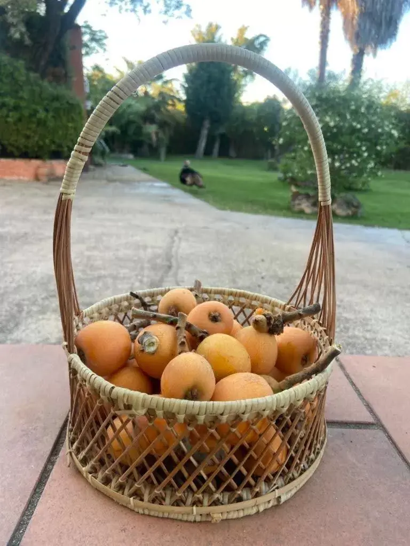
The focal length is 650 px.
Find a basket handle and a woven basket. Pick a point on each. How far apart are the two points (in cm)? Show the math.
Basket handle: pixel (108, 107), depth ≈ 52.2 cm
Woven basket: pixel (198, 450), depth ≈ 50.7 cm
Gap in the image plane ≈ 28.3 cm
Depth gap = 52.2 − 50.7 = 1.5 cm
Distance = √(gap in the image plane² + depth gap²) = √(28.3² + 1.5²) = 28.3 cm
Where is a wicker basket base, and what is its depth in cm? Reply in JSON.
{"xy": [204, 511], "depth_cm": 49.7}
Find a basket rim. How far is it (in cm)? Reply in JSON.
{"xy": [197, 407], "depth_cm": 46.9}
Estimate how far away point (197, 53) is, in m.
0.534
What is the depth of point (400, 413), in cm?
65.3
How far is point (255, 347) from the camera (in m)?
0.570
